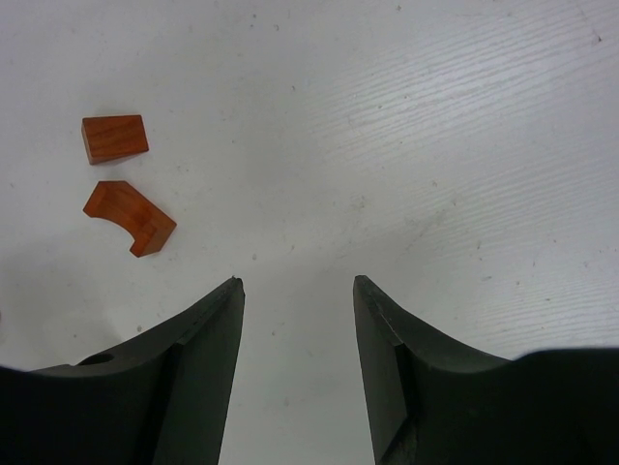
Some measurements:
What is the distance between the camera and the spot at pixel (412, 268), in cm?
about 27.7 cm
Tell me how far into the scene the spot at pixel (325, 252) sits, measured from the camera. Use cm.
about 28.9 cm
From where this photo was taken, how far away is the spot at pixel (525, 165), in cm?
about 25.2 cm
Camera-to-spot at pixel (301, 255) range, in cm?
about 29.3 cm
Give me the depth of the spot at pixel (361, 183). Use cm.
about 27.6 cm
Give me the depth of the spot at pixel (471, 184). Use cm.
about 26.0 cm
